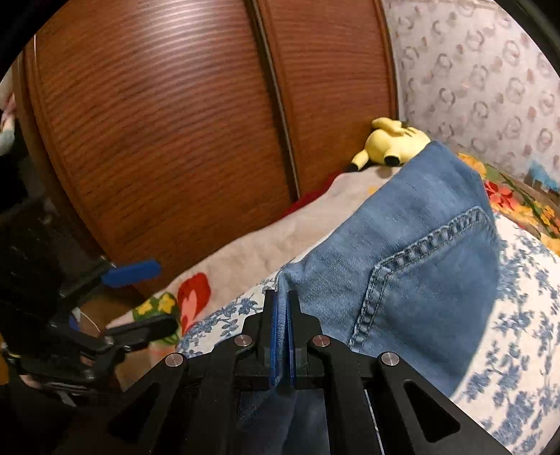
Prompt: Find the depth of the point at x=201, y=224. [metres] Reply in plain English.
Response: Along the camera's viewing axis, the point at x=201, y=224 is 0.693 metres out.

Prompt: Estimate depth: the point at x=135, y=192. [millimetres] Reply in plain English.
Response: Along the camera's viewing axis, the point at x=135, y=192 is 523 millimetres out.

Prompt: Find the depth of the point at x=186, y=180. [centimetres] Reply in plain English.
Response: The z-distance from the camera to the point at x=186, y=180 is 60.2 centimetres.

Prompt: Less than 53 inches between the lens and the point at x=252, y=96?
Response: yes

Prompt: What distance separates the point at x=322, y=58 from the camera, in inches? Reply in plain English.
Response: From where the picture was taken, the point at x=322, y=58 is about 25.5 inches away.

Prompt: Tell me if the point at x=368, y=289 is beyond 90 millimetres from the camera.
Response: yes

